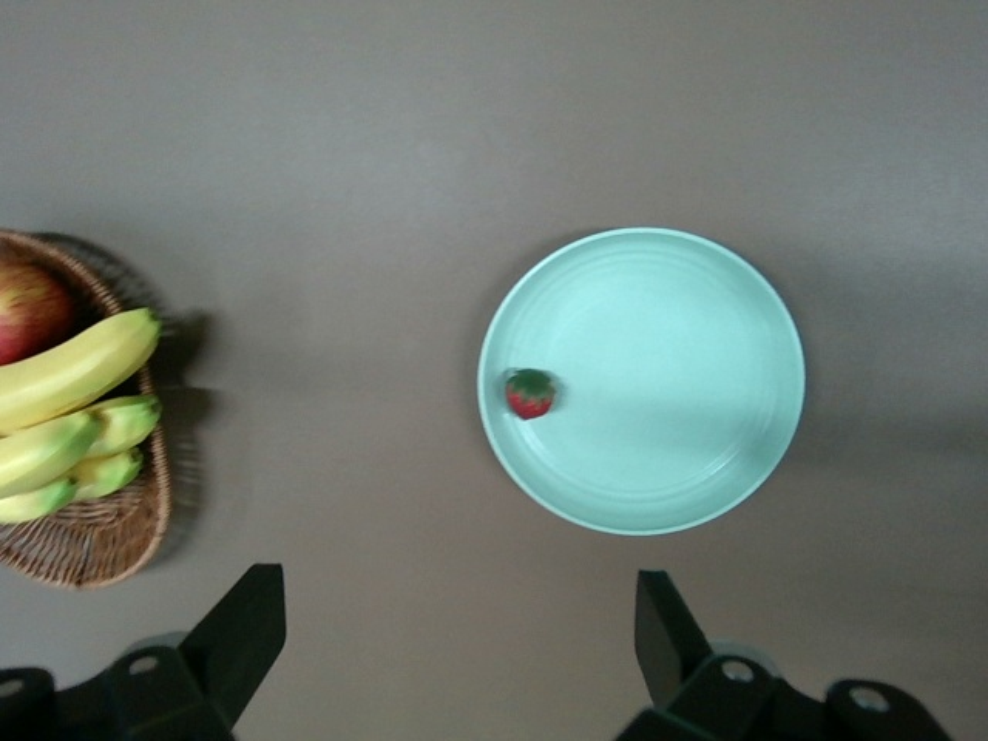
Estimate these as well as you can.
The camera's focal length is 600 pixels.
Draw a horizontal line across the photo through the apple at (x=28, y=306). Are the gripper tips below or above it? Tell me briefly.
In the photo, the gripper tips are below the apple at (x=28, y=306).

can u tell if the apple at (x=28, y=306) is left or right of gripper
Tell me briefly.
Going by the photo, left.

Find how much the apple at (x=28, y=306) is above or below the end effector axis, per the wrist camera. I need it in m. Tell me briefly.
The apple at (x=28, y=306) is 0.088 m up.

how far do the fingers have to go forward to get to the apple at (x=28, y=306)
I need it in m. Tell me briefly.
Something like 0.229 m.

